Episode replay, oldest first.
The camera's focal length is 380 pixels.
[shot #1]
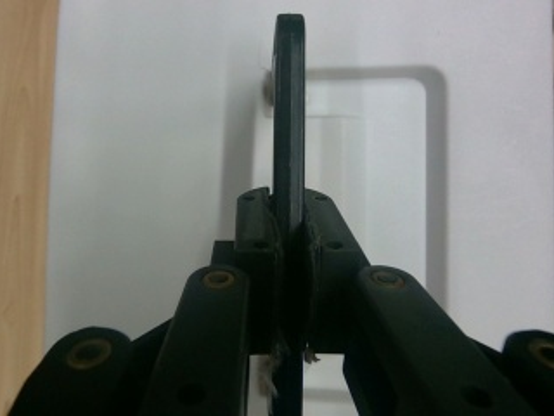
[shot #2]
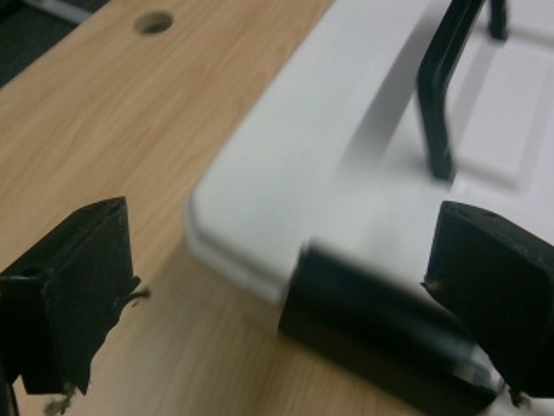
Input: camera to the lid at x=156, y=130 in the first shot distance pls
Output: 319 millimeters
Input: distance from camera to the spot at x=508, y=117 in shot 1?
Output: 318 millimeters
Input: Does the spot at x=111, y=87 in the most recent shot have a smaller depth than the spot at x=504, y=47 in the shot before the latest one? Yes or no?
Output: No
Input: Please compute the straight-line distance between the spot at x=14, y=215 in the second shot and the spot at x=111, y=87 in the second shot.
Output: 169 millimeters
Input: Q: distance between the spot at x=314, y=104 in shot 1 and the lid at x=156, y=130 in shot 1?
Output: 137 millimeters
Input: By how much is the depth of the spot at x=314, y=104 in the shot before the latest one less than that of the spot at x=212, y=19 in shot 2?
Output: 131 millimeters
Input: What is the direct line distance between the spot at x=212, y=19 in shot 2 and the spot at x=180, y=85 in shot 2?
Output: 115 millimeters
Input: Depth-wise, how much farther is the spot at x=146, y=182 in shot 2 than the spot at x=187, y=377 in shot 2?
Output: 83 millimeters
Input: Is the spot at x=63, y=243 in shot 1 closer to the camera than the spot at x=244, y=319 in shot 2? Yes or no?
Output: No
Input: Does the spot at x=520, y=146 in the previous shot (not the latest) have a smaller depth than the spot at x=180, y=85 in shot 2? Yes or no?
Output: Yes
